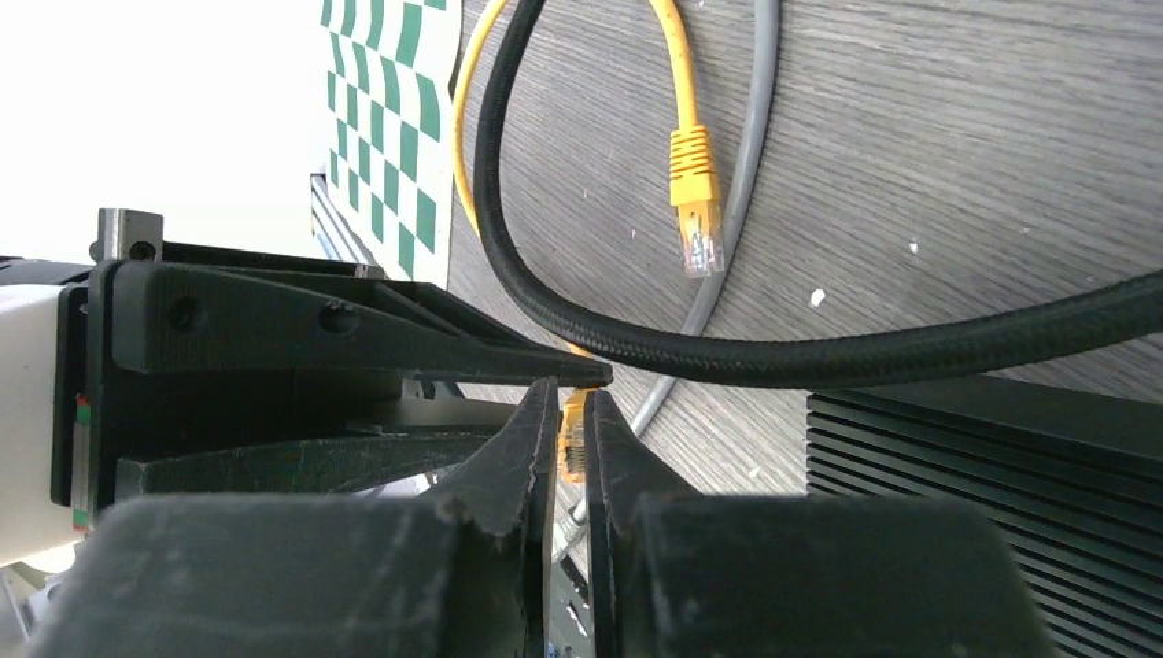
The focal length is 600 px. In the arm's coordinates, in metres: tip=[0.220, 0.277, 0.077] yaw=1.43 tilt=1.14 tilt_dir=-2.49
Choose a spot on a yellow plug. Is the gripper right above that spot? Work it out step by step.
Yellow plug: pixel (696, 198)
Where the gripper would land: (750, 364)
Error right in the picture ≈ -0.011 m
Error up in the picture ≈ 0.051 m
Picture right, in the arm's axes = (cos(yaw), sin(yaw)) = (cos(1.43), sin(1.43)) = (0.140, 0.990)
Picture up, in the arm's axes = (-sin(yaw), cos(yaw)) = (-0.990, 0.140)
Move = error right * picture right + error up * picture up = -0.011 * (0.140, 0.990) + 0.051 * (-0.990, 0.140) = (-0.052, -0.004) m
New position = tip + move = (0.220, 0.277) + (-0.052, -0.004) = (0.168, 0.273) m
Distance to move = sqrt((-0.052)^2 + (-0.004)^2) = 0.052 m
Lined up (within 0.02 m)? 0.052 >= 0.02, so no
